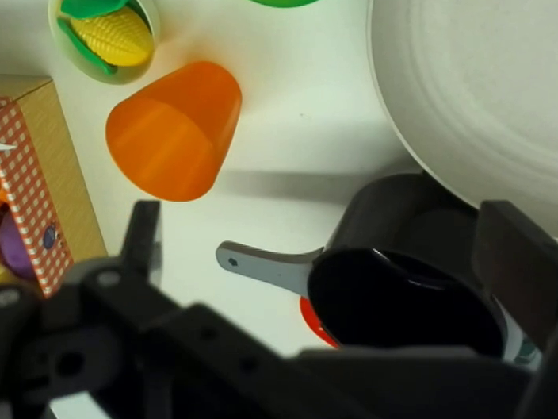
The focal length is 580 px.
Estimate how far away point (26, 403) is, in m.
0.106
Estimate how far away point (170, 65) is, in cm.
41.3
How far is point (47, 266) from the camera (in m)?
0.472
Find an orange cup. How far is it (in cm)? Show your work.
Pixel: (170, 126)
Edges: (122, 173), (241, 99)
Span in pixels = sqrt((241 - 122)^2 + (173 - 99)^2) = 140 px
Actual span: about 9.2 cm
Depth = focal length * actual span / span in pixels = 580 * 9.2 / 140 = 38.1 cm
